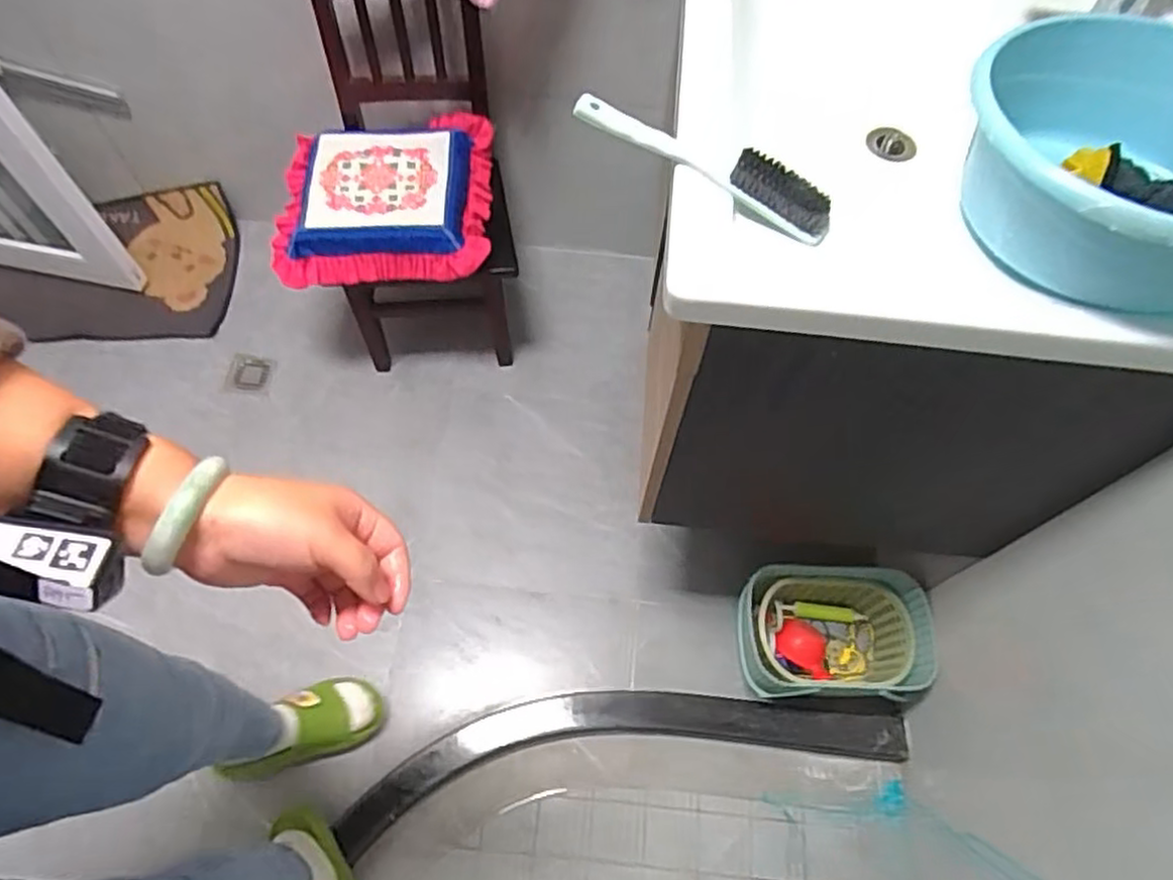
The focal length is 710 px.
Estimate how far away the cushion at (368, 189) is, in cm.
119.4
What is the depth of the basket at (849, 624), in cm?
111.4
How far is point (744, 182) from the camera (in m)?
0.57
